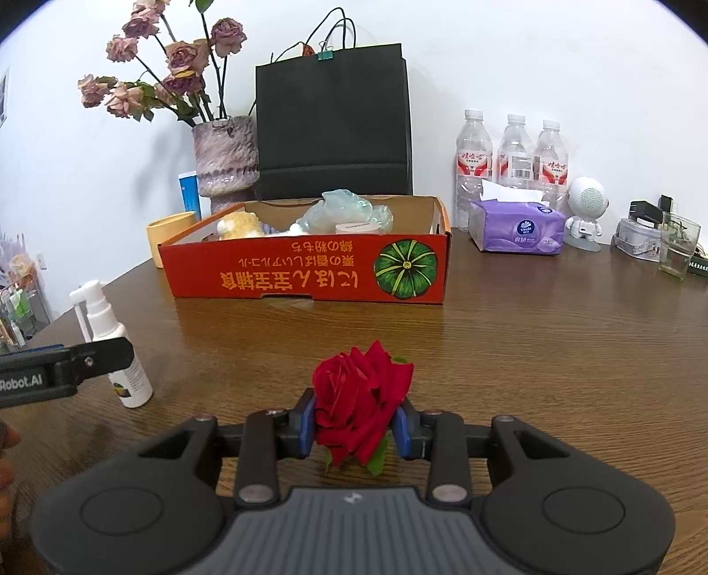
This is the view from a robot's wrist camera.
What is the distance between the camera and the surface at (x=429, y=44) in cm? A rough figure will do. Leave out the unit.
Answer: 43
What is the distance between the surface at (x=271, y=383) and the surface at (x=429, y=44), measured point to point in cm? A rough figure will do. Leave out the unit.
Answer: 62
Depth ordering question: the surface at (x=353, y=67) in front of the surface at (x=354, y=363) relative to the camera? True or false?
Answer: False.
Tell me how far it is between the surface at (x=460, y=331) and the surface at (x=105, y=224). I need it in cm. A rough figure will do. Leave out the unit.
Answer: 109
